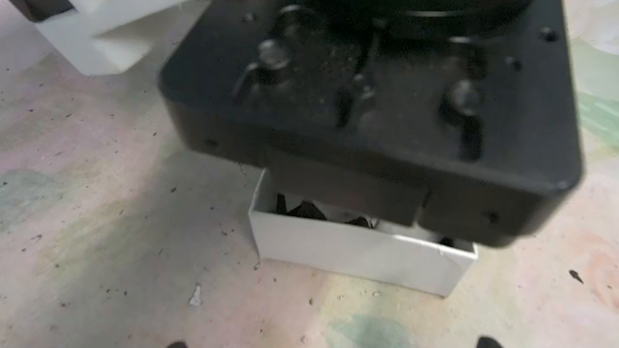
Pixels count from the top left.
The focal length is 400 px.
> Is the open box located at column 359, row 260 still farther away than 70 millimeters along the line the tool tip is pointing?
no
